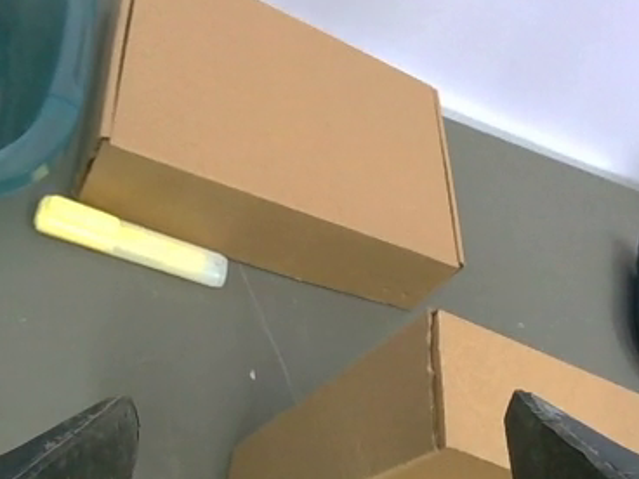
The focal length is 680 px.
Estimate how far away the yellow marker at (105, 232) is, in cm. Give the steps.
Real span: about 11.8 cm
Endpoints: (36, 210), (226, 272)
Apparent span = sqrt((226 - 36)^2 + (272 - 210)^2) = 200 px
Distance from the camera = focal length * real span / apparent span = 680 * 11.8 / 200 = 40.1 cm
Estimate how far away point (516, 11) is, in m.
0.61
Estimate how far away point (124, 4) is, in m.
0.42
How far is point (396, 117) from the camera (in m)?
0.52
